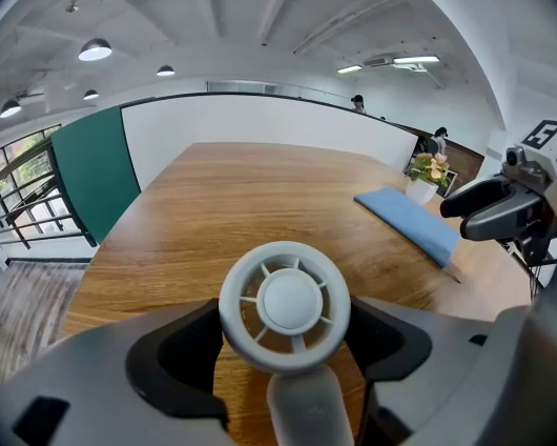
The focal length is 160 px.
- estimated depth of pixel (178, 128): 58.5 cm
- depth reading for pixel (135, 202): 23.3 cm
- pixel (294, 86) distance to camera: 455.2 cm
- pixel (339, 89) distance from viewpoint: 478.6 cm
